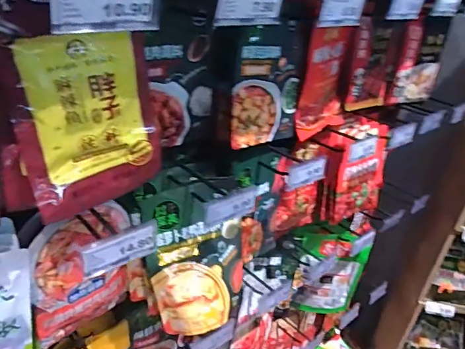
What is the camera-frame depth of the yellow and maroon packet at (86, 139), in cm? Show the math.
Opposite edges: (71, 34), (71, 217)
Physical size parallel to the image plane ≈ 21.6 cm
Size in pixels = 217 − 34 = 183 px
Focal length ≈ 410 px
Depth = focal length × physical size ÷ size in pixels = 410 × 21.6 ÷ 183 = 48.4 cm
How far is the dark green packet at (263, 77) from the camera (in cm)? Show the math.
Opposite edges: (273, 24), (259, 144)
Physical size parallel to the image plane ≈ 21.6 cm
Size in pixels = √((273 − 259)² + (144 − 24)²) = 121 px
Depth = focal length × physical size ÷ size in pixels = 410 × 21.6 ÷ 121 = 73.2 cm
